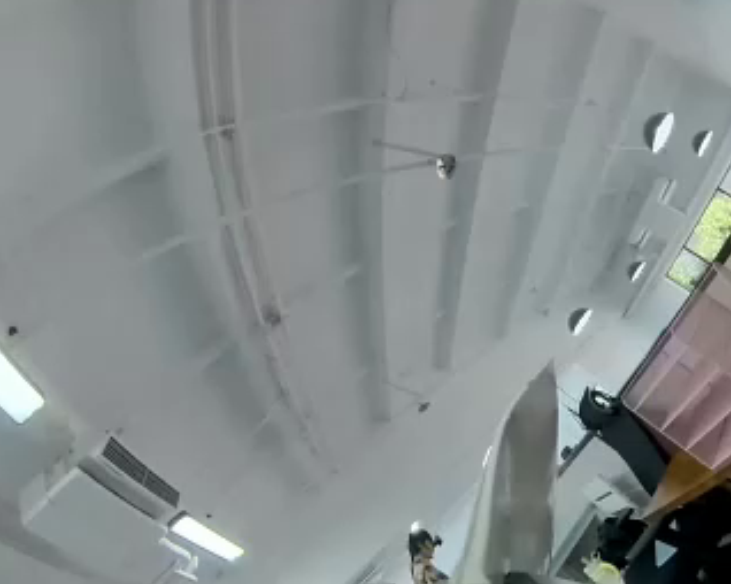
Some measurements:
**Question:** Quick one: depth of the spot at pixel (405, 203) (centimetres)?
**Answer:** 355.6

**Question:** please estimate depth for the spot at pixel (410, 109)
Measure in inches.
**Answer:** 120.9

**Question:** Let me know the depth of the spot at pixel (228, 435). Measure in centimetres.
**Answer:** 337.9

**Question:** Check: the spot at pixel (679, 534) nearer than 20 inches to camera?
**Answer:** No

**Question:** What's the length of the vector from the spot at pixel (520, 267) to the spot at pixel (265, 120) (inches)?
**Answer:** 158.3

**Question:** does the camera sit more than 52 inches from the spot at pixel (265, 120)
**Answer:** Yes

